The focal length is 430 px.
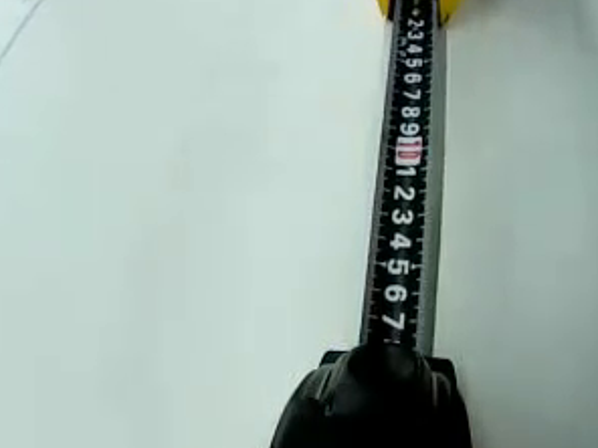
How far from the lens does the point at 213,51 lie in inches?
9.53

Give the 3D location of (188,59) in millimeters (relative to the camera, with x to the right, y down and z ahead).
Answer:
(-70, -101, 245)

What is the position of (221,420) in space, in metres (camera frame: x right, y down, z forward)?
(-0.033, 0.077, 0.155)

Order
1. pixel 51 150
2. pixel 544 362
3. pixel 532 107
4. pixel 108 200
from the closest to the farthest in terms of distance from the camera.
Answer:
pixel 544 362
pixel 532 107
pixel 108 200
pixel 51 150

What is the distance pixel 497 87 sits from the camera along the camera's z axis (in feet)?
0.620

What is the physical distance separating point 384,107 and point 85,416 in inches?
7.85

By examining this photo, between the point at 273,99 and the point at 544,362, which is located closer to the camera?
the point at 544,362

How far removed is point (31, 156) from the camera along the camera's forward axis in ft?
0.821

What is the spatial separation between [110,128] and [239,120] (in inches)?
3.45

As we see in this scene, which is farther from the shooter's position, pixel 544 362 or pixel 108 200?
pixel 108 200

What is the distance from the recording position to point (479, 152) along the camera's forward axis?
0.177 meters

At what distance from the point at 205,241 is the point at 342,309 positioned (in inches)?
2.74

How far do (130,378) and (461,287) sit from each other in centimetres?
14.7

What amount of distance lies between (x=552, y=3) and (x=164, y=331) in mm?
287

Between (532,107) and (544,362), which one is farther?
(532,107)

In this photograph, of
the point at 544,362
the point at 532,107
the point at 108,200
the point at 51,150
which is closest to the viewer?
the point at 544,362

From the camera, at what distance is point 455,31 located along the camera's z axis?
0.689ft

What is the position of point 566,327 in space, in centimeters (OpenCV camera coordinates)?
(10.3, 3.9, 13.8)

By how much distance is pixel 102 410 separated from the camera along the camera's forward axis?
0.168 meters

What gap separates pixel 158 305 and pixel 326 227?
0.082 meters

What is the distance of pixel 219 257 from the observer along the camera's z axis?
0.184 metres

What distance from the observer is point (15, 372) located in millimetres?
188

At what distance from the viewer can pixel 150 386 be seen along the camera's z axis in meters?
0.168
